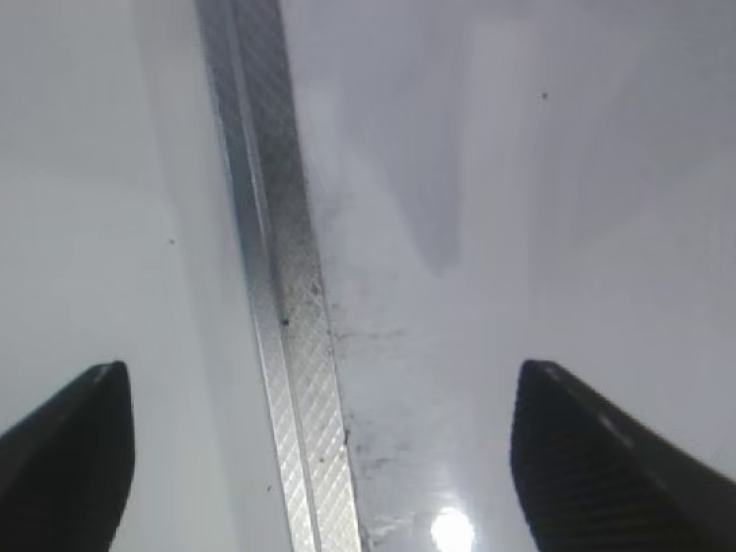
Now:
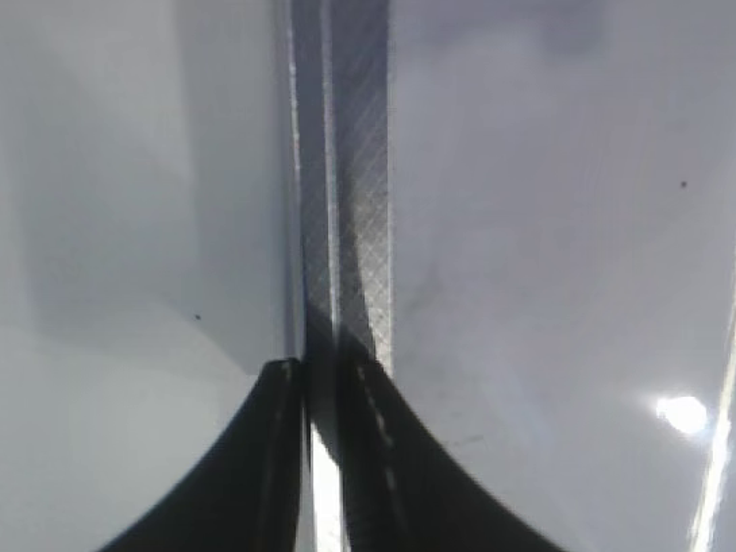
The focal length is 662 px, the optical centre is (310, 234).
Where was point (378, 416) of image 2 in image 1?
on the gripper
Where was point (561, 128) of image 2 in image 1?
[450, 70]
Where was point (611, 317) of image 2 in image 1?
[525, 232]
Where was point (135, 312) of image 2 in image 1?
[127, 244]
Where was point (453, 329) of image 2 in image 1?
[383, 247]
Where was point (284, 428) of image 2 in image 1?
on the gripper
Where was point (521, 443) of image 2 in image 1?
[461, 350]
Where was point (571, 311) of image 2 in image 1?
[487, 227]
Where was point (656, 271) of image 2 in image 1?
[561, 189]
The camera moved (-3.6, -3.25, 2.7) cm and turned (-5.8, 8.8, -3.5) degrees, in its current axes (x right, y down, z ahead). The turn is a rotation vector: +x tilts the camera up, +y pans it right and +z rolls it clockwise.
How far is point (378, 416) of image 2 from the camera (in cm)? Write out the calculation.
Match in image 1: it moves with the camera, so can't triangulate
Estimated depth ~ 9.4 cm
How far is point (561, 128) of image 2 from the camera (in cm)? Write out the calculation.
Match in image 1: (450, 70)
Lens distortion: small
With the camera's turn undone = (450, 70) rotated by (5.8, -8.8, 3.5) degrees = (361, 7)
Shift in x = 361 - 561 = -200 px
Pixels from centre = 361 - 310 = 51 px
Depth = (focal length * move right - pixels from centre * move ahead) / shift = (662 * (-3.6) - 51 * 2.7) / (-200) = (-2383.2 - 137.7) / (-200) = -2520.9 / (-200) = 12.6 cm
